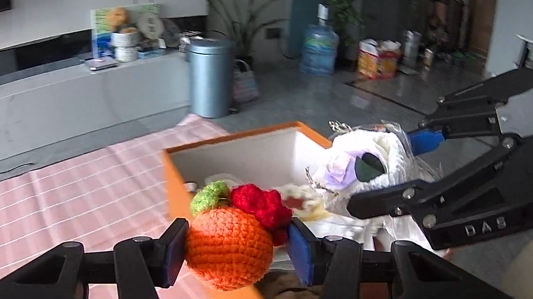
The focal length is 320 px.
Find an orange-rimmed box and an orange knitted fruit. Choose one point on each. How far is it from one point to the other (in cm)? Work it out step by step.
Orange-rimmed box: pixel (273, 155), depth: about 46.9 cm
Orange knitted fruit: pixel (228, 245), depth: about 12.0 cm
Difference in the image plane: about 6.0 cm
Depth difference = 46.9 - 12.0 = 34.9 cm
Distance = sqrt(difference in the image plane^2 + depth difference^2) = sqrt(6.0^2 + 34.9^2) = 35.4 cm
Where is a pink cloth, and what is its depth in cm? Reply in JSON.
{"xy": [98, 198], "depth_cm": 45.9}
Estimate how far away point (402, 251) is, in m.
0.088
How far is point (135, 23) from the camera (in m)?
1.596
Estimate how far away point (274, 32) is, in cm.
233.9
